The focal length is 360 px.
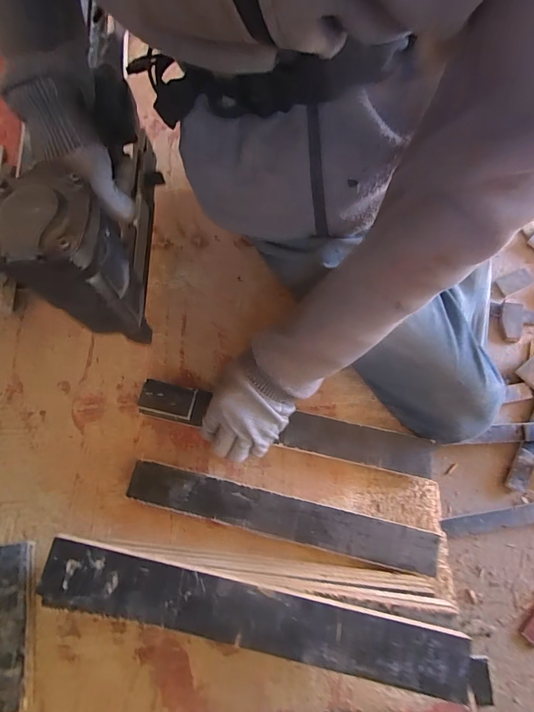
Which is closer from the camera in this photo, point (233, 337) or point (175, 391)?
point (175, 391)

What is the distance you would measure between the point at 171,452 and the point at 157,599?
17.9cm

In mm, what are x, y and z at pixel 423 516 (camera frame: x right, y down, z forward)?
(194, 199, 446)

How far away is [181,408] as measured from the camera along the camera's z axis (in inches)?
17.77

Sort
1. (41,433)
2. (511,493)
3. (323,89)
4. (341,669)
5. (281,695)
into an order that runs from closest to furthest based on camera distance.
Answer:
(341,669)
(323,89)
(281,695)
(41,433)
(511,493)

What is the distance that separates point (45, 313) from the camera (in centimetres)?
51.7

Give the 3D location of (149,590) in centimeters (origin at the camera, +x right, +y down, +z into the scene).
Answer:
(-10.1, 20.2, 30.5)

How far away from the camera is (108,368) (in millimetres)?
493

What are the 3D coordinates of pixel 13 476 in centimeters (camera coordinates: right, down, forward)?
(-31.8, 15.1, 44.6)

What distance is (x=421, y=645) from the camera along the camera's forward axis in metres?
0.30

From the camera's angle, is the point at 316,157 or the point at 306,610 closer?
the point at 306,610

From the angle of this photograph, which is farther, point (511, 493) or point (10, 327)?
point (511, 493)

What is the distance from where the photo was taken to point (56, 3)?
301 mm

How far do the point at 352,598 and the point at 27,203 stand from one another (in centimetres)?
41.8

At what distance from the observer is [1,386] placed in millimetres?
483

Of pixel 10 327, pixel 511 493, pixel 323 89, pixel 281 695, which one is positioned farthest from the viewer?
pixel 511 493

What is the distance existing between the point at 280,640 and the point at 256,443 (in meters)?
0.17

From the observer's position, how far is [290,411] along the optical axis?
402mm

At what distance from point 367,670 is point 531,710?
102.8 centimetres

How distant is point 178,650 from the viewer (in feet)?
1.28

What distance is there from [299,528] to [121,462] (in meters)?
0.23

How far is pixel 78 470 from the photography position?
0.45 metres

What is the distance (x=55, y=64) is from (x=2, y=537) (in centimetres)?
48.9
